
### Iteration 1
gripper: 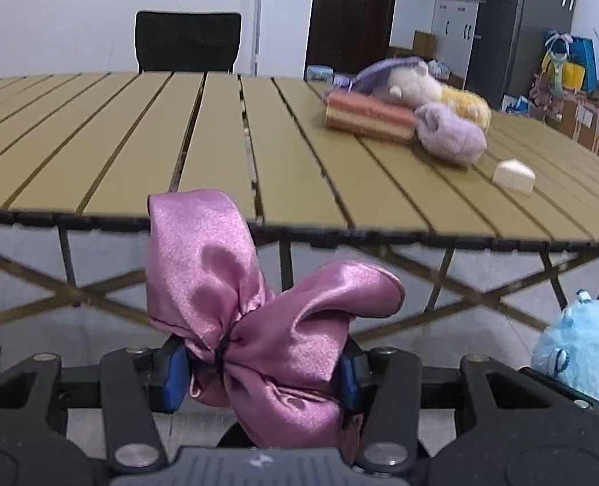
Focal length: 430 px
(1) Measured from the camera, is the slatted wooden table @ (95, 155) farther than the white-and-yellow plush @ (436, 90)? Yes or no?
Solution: No
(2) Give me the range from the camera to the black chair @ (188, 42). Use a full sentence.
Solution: In camera coordinates, the black chair @ (188, 42) has a depth of 1.261 m.

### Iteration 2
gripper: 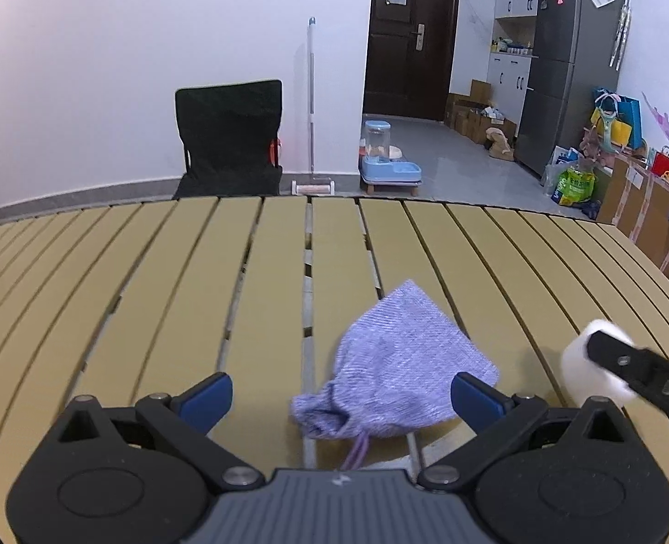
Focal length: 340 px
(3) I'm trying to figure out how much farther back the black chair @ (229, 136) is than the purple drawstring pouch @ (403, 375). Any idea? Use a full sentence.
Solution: Along the optical axis, the black chair @ (229, 136) is offset behind the purple drawstring pouch @ (403, 375) by 0.830 m.
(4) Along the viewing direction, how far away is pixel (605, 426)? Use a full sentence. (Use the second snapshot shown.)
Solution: The depth of pixel (605, 426) is 0.067 m.
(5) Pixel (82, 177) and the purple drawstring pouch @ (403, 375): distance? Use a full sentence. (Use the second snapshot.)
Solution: The 3D distance between pixel (82, 177) and the purple drawstring pouch @ (403, 375) comes to 2.025 m.
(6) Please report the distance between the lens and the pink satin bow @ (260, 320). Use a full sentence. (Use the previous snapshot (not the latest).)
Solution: Relative to the camera, the pink satin bow @ (260, 320) sits at a depth of 0.116 m.
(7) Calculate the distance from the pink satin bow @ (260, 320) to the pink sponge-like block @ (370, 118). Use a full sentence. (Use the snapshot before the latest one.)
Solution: Taking depth into account, the pink satin bow @ (260, 320) and the pink sponge-like block @ (370, 118) are 0.365 m apart.
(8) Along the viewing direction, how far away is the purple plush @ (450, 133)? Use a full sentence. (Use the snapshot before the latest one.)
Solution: The purple plush @ (450, 133) has a depth from the camera of 0.378 m.
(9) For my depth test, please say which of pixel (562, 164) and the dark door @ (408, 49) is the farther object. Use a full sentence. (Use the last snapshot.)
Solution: Comparing pixel (562, 164) with the dark door @ (408, 49), the object at greater depth is the dark door @ (408, 49).
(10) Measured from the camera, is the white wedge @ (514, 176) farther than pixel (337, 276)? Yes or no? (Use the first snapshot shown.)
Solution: Yes
